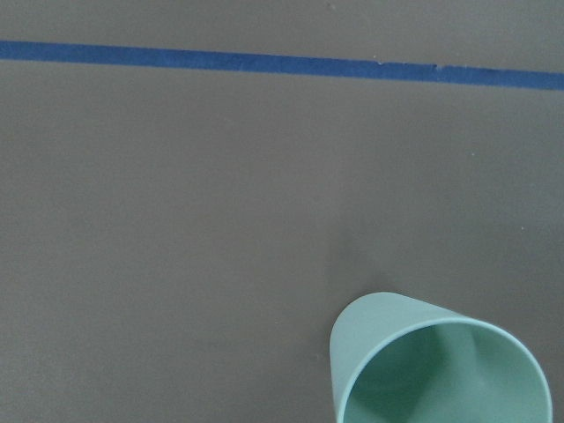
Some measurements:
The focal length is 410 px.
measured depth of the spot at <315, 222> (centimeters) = 21.3
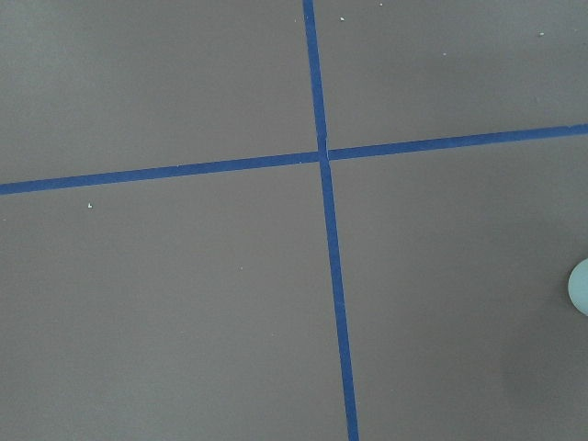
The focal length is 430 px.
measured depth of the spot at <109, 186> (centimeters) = 39.5
